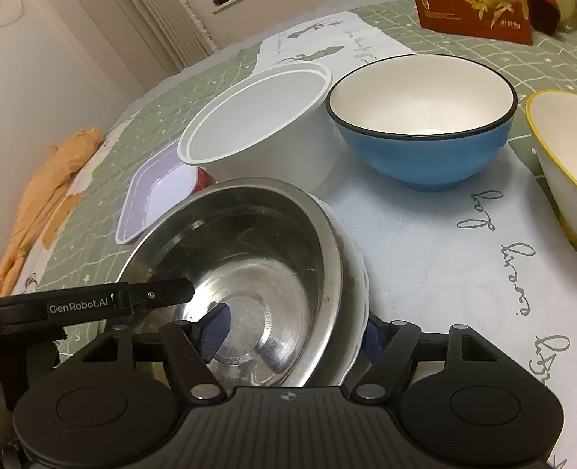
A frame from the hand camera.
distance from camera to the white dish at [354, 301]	103 mm
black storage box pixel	Not visible
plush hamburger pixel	No plush hamburger visible
